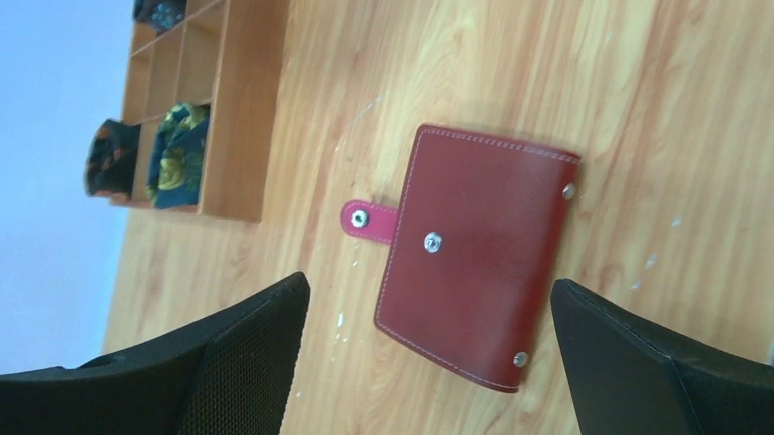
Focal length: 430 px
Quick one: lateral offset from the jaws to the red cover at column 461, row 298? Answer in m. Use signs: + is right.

0.013

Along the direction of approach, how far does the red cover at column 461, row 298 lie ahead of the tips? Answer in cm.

1.9

